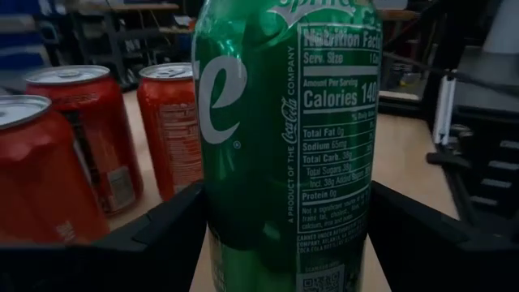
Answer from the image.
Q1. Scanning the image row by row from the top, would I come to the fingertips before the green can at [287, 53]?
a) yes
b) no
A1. b)

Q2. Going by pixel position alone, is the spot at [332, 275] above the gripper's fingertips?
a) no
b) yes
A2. a)

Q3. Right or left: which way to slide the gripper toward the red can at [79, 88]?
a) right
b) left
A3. b)

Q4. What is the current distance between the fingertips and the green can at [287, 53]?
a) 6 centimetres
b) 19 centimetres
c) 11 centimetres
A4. a)

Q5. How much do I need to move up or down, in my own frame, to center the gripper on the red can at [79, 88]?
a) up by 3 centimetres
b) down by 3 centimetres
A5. a)

